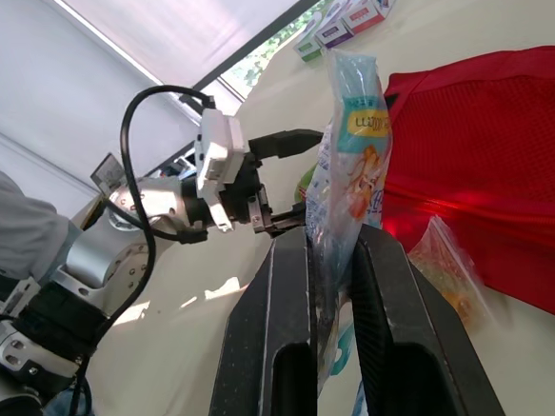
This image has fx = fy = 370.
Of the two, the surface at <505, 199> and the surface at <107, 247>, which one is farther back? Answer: the surface at <107, 247>
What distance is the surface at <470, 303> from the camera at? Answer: 20.6 centimeters
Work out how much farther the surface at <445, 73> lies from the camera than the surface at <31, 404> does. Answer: 4.9 centimeters
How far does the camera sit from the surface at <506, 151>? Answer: 23.8 centimeters
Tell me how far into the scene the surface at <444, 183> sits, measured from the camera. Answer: 26.0 centimeters
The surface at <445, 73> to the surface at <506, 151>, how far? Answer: 13.4 centimeters
